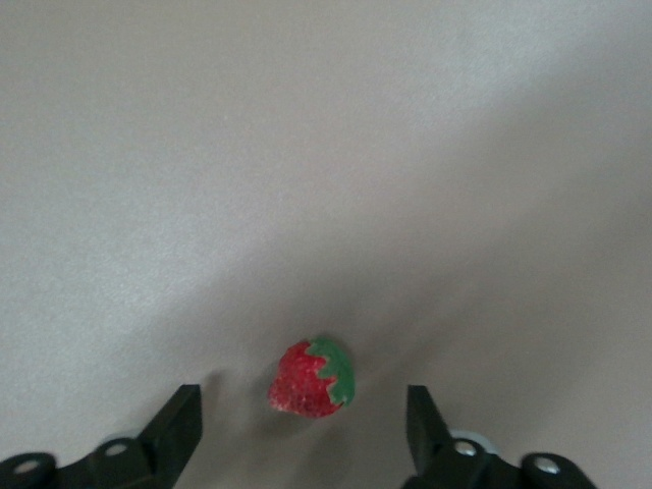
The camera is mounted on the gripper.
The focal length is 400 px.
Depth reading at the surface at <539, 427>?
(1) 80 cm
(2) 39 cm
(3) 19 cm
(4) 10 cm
3
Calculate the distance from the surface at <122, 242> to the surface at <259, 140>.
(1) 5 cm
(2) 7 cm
2
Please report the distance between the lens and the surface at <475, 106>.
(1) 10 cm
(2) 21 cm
2
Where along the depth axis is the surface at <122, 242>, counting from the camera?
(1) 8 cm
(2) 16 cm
2
